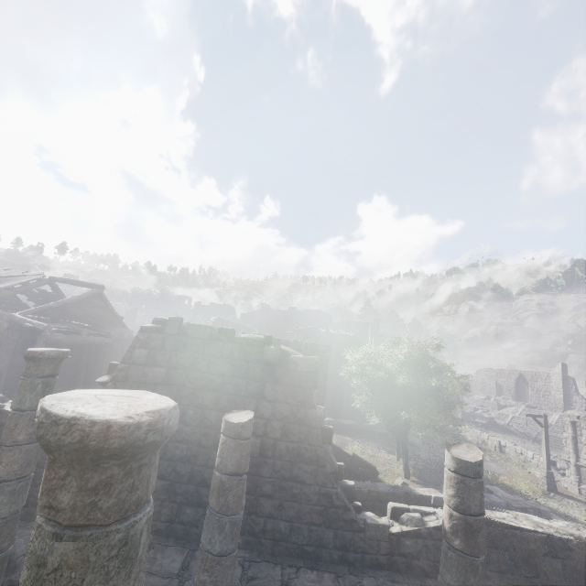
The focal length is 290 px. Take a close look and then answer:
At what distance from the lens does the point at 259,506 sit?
21.9 feet

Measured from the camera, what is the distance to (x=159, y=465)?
688 centimetres

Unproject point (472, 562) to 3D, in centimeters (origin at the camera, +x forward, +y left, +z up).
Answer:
(413, -254, -380)

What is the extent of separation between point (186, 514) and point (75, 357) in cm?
1690

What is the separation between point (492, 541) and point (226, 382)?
6.95 meters

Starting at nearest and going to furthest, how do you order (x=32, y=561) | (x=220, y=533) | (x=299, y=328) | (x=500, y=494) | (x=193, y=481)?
(x=32, y=561), (x=220, y=533), (x=193, y=481), (x=500, y=494), (x=299, y=328)

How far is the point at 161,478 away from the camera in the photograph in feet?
22.4

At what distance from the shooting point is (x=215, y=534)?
4184mm

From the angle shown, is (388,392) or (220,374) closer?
(220,374)

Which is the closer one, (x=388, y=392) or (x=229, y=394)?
(x=229, y=394)

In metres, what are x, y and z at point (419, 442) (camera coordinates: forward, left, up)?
(26.14, -11.31, -13.36)

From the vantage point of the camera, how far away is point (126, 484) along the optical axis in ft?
4.38

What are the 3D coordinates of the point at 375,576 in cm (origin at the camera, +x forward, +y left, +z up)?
(629, -178, -608)

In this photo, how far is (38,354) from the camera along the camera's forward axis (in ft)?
15.8

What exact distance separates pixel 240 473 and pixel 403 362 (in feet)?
47.5

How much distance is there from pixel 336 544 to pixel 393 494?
25.8 feet

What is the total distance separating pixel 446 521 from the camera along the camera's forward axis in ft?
14.6

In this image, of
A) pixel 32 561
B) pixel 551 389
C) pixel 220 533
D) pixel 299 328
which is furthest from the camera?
pixel 551 389

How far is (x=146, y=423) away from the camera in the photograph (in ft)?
4.53

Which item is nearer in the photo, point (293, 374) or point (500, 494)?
point (293, 374)

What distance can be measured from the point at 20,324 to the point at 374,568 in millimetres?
18608

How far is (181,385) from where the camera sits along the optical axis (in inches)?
287

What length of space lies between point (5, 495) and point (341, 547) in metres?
6.40
